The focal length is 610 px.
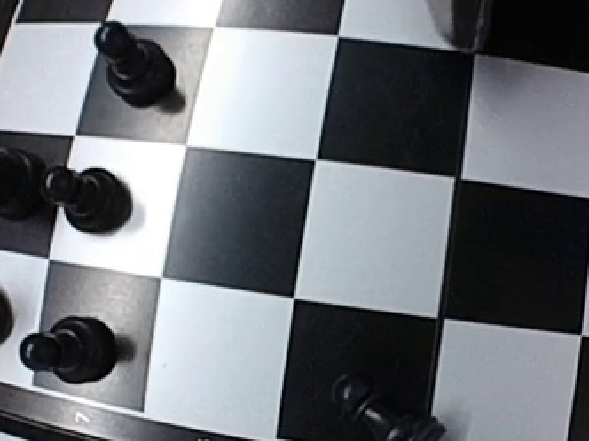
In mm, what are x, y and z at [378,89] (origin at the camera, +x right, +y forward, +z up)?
(19, 138, 31)

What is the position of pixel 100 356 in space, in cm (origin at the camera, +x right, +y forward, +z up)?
(-4.5, 13.3, -3.1)

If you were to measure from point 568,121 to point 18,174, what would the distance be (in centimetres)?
13.2

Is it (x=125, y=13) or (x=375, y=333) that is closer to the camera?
(x=375, y=333)

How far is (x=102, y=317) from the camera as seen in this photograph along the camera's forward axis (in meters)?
0.14

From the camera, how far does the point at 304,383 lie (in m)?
0.13

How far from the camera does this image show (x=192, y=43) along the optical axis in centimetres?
14.7

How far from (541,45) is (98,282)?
12.1 centimetres

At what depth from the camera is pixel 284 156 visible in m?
0.14

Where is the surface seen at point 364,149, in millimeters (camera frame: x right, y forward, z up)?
(16, 136, 16)

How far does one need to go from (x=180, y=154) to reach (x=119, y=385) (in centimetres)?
5.6

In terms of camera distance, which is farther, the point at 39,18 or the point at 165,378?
the point at 39,18

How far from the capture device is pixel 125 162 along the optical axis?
144 mm

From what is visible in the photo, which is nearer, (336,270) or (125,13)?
(336,270)

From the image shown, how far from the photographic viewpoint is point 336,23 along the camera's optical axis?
0.14 m

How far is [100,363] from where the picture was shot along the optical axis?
133 mm

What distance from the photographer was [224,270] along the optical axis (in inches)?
5.35

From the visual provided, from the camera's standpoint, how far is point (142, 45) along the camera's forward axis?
0.14 meters

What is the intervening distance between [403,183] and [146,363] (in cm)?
7.2

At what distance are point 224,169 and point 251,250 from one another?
0.79 inches

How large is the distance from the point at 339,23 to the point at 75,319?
94mm
